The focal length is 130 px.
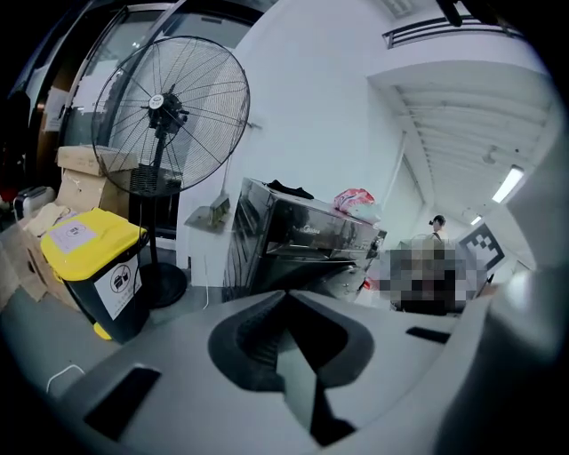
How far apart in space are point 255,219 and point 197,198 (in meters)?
0.701

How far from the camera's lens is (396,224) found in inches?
99.47

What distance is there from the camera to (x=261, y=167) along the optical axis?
2.969 feet

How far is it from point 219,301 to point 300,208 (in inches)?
36.87

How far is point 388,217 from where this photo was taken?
219.1cm

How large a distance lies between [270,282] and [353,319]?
11.84 inches

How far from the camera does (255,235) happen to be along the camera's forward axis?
32.9cm

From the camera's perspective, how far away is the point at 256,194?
38.4cm

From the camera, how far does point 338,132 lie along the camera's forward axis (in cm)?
102.9

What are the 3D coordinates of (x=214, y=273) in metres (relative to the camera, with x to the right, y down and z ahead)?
(-0.507, 0.328, 0.868)

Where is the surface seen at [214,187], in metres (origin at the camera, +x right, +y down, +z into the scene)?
(-0.468, -0.262, 0.808)

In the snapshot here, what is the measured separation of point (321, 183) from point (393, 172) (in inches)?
57.57

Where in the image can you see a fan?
[169,107]

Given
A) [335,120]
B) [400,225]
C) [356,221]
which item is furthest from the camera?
[400,225]

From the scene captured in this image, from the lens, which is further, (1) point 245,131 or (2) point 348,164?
(2) point 348,164

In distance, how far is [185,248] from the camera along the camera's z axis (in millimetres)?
892

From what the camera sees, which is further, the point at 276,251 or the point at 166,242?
the point at 166,242

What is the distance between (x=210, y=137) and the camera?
0.648m
